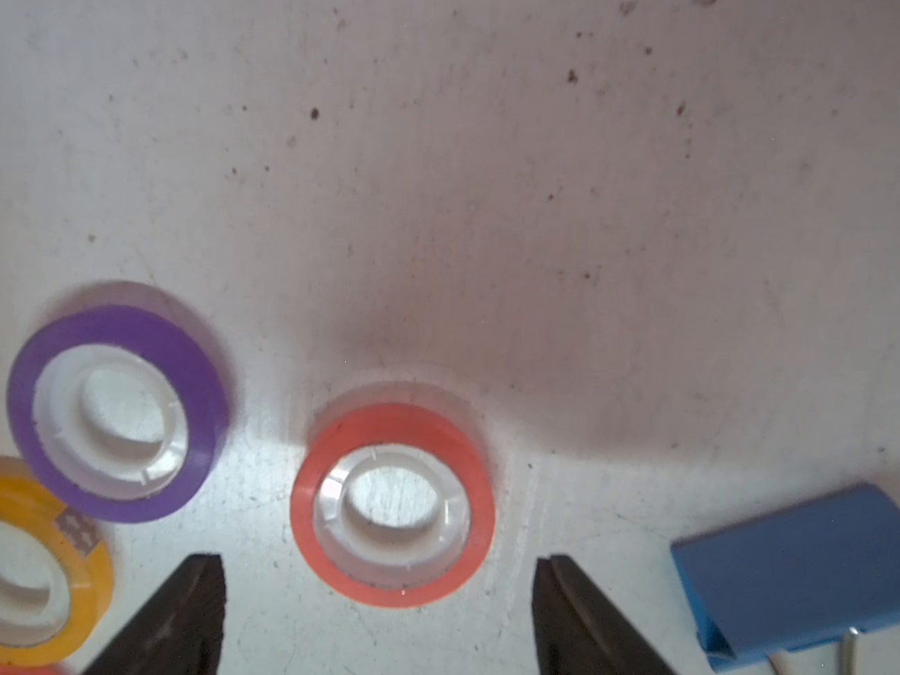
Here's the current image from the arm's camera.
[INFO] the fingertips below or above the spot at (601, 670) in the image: above
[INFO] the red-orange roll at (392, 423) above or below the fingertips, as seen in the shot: above
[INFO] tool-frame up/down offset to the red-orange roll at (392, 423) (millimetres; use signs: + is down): -15
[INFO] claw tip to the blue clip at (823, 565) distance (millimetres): 101
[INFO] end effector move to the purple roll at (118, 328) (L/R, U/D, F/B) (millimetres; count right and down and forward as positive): (-67, -36, +36)
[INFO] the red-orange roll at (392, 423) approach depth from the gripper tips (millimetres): 29
